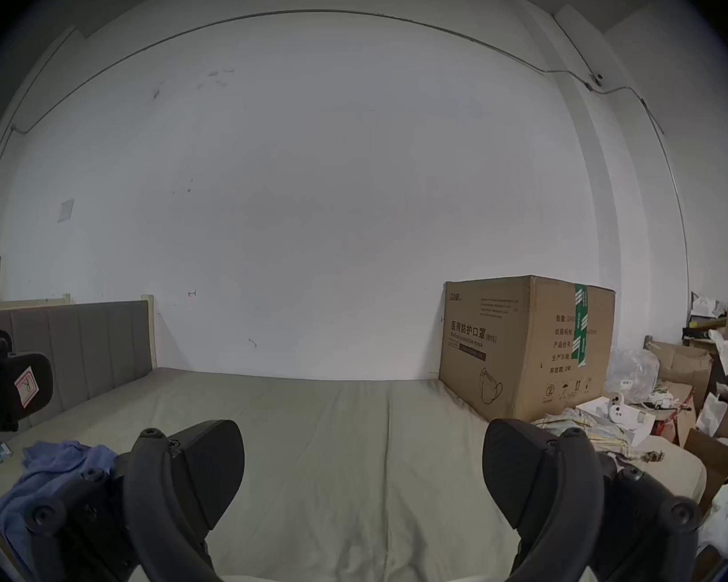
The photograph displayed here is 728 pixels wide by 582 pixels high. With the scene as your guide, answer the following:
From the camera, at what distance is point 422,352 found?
3.934 feet

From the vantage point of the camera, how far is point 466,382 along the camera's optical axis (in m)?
0.923

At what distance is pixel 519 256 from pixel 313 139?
125.7 cm

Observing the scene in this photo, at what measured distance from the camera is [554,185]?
4.146ft

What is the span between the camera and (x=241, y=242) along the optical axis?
1.092 m

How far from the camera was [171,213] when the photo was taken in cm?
104.0

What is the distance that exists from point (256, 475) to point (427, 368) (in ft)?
3.165

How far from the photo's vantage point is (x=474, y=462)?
1.609 ft

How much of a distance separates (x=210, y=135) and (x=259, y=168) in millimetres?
418

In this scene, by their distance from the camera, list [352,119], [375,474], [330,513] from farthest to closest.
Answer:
[352,119], [375,474], [330,513]

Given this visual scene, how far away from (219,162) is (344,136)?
0.666 meters

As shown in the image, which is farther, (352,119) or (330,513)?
(352,119)

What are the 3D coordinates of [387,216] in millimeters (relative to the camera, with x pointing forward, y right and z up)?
(1181, 111, 358)

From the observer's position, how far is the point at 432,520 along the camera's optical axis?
0.314m

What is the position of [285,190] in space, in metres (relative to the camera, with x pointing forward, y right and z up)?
(1.122, -0.373, 0.490)

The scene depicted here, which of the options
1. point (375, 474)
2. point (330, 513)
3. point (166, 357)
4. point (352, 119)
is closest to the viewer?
point (330, 513)

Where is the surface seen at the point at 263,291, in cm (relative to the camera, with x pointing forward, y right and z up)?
(110.3, -46.2, 0.5)

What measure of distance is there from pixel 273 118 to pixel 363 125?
0.491 metres

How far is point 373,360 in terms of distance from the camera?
3.814 feet

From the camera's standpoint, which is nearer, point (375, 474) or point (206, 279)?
point (375, 474)

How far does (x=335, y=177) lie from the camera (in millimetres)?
1152

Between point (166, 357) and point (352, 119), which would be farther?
point (352, 119)

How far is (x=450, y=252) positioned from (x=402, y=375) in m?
0.653
